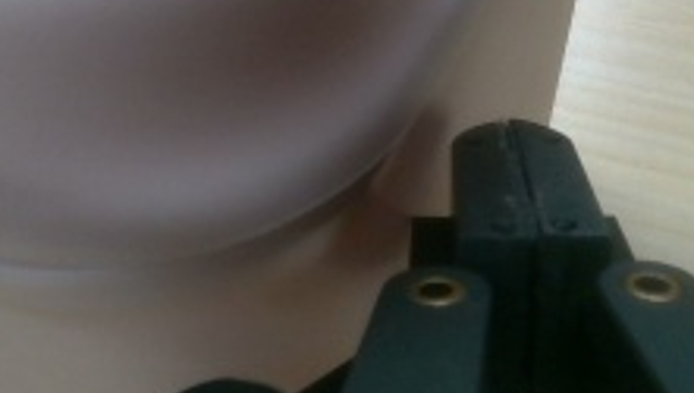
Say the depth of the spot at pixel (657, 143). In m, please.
0.225 m.
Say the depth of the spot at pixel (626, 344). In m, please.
0.062 m.
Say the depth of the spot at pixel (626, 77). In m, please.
0.247 m.
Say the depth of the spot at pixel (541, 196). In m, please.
0.085 m.
